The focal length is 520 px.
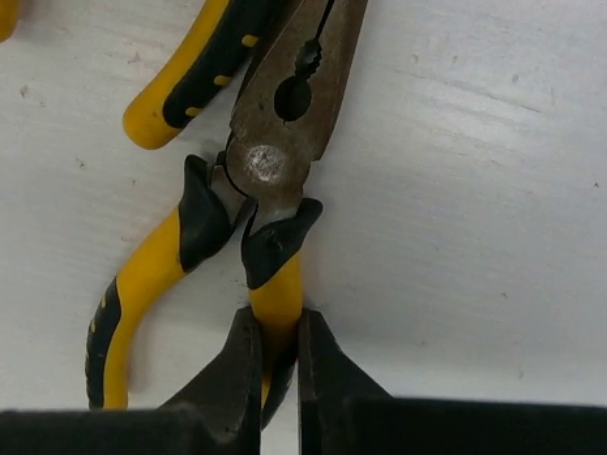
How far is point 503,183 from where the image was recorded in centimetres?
12.5

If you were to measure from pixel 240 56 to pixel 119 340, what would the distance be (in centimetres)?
8.6

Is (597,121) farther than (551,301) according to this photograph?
No

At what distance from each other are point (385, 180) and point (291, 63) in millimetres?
38

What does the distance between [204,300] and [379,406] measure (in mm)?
118

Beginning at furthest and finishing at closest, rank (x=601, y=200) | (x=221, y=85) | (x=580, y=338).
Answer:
1. (x=580, y=338)
2. (x=601, y=200)
3. (x=221, y=85)

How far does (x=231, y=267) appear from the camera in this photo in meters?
0.14

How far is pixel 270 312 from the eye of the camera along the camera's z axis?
13.5cm

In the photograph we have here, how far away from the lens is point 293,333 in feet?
0.46

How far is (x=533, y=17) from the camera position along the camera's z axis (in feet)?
0.35

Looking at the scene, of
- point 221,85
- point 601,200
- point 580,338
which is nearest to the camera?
point 221,85

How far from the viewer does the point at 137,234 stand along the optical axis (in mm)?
137

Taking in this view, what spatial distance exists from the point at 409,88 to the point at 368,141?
1.5cm

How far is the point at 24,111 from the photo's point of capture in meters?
0.12

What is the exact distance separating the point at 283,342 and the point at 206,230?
0.04 m

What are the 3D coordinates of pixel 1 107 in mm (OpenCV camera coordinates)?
(-73, -29, 122)

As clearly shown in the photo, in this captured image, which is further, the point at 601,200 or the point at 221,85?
the point at 601,200

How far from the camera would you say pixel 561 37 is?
108 mm

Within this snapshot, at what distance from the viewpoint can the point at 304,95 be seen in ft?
0.35

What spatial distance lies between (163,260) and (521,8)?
0.10 m

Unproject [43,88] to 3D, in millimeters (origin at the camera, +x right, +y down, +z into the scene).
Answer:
(-61, -33, 119)

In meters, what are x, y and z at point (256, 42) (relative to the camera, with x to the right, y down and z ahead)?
(-0.009, -0.036, 0.102)

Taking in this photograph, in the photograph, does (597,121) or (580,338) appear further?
(580,338)
